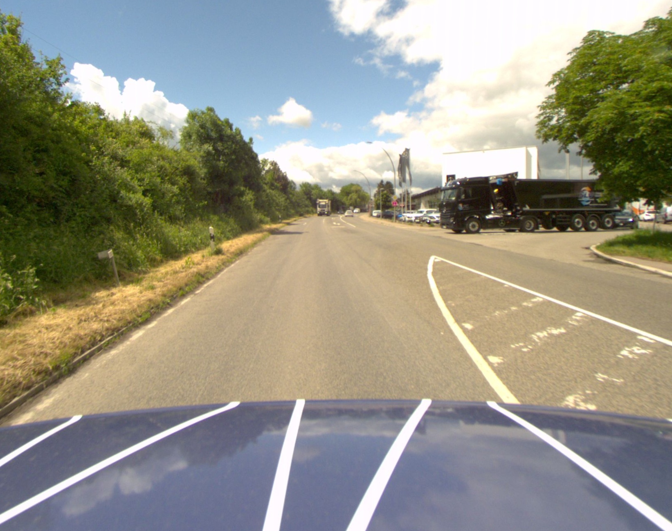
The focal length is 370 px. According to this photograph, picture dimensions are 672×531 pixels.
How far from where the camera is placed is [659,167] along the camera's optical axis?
1203cm

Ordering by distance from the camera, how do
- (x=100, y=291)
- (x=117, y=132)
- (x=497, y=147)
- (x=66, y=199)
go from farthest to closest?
(x=497, y=147) > (x=117, y=132) > (x=66, y=199) > (x=100, y=291)

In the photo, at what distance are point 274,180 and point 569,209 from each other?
4271cm

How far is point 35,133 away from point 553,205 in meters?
28.2

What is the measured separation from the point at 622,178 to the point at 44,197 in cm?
1827

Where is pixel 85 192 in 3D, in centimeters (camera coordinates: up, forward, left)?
(220, 1045, 766)

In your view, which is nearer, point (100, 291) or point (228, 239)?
point (100, 291)

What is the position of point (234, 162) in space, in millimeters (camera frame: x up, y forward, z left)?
(7260, 24969, 7242)

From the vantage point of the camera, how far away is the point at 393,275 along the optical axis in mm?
9361

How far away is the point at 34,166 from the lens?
9.37 meters

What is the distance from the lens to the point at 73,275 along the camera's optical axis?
8079 millimetres

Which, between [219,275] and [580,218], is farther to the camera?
[580,218]

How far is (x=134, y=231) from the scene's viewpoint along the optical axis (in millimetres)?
12173

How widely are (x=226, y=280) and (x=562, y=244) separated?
1666cm

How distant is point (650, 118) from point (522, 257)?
208 inches

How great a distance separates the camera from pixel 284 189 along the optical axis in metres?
68.0

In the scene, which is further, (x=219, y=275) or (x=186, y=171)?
(x=186, y=171)

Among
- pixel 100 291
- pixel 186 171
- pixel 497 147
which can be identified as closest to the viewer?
pixel 100 291

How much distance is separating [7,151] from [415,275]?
10.2 m

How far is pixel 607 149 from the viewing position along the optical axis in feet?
45.4

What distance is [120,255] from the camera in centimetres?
895

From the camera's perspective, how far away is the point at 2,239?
26.0 ft

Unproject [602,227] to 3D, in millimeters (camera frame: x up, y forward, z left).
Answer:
(2872, 27938, -18433)
